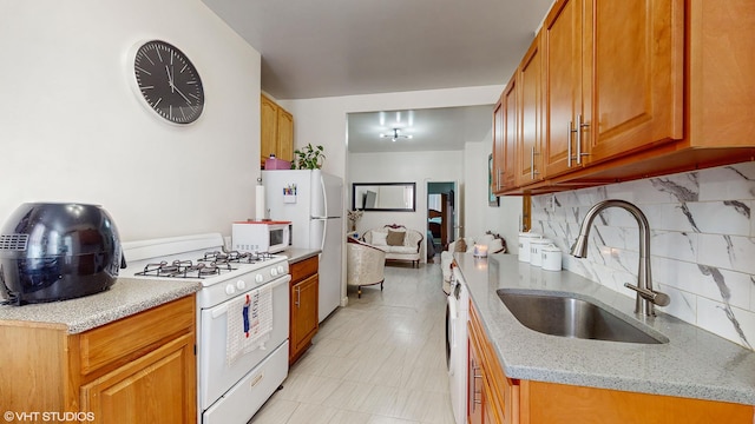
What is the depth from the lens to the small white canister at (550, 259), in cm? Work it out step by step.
Edges: (551, 244), (551, 271)
Real size across the view ≈ 17.2 cm
Size in the image = 271 − 244 = 27 px
Focal length ≈ 310 px
Depth = focal length × real size / size in the image = 310 × 17.2 / 27 = 197.5 cm
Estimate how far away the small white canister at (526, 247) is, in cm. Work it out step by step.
Edges: (534, 232), (519, 261)
Real size across the view ≈ 23.6 cm
Size in the image = √((534 − 519)² + (261 − 232)²) = 33 px
Depth = focal length × real size / size in the image = 310 × 23.6 / 33 = 221.7 cm
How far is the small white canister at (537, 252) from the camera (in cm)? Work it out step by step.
Edges: (540, 238), (540, 266)
Real size across the view ≈ 19.1 cm
Size in the image = 266 − 238 = 28 px
Depth = focal length × real size / size in the image = 310 × 19.1 / 28 = 211.5 cm
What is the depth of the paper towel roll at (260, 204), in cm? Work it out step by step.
Edges: (260, 184), (260, 221)
Real size across the view ≈ 32.4 cm
Size in the image = 221 − 184 = 37 px
Depth = focal length × real size / size in the image = 310 × 32.4 / 37 = 271.5 cm
